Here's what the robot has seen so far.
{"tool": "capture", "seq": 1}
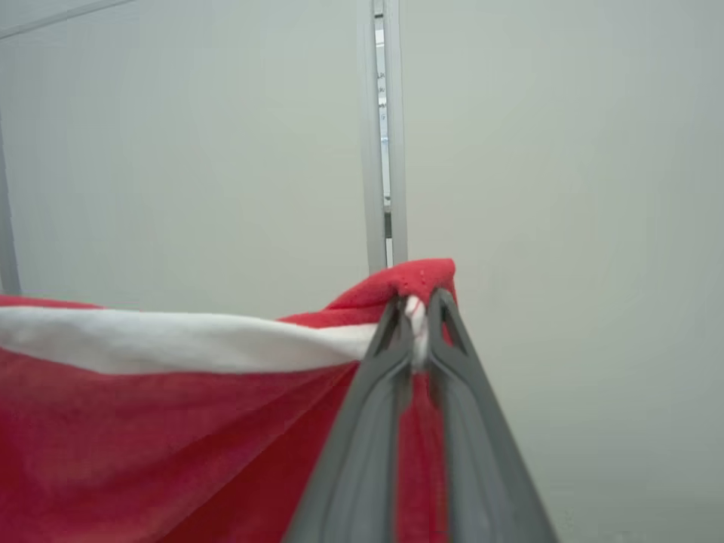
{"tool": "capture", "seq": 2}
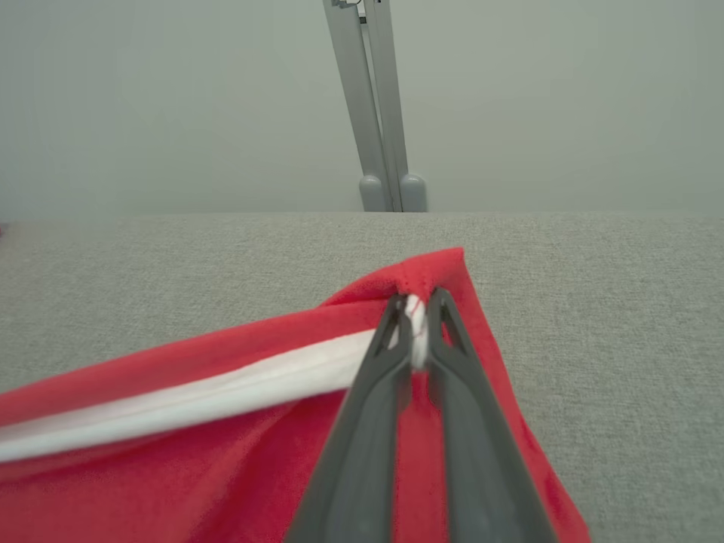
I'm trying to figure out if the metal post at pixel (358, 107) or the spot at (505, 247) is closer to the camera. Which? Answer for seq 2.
the spot at (505, 247)
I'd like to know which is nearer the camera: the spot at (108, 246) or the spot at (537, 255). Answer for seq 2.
the spot at (537, 255)
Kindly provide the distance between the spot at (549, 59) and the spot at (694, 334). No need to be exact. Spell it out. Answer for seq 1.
fifty-six centimetres
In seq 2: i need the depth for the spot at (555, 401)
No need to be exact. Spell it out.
sixteen centimetres
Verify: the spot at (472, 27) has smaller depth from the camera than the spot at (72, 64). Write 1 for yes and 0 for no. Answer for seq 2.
1
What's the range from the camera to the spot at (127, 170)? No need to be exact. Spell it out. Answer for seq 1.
ninety centimetres
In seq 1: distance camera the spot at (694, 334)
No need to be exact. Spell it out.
fifty-nine centimetres
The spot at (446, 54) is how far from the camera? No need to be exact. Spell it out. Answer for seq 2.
forty-four centimetres
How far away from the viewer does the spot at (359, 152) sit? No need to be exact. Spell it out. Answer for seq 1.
seventy-four centimetres
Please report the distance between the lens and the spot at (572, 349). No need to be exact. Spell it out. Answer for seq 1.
sixty-six centimetres
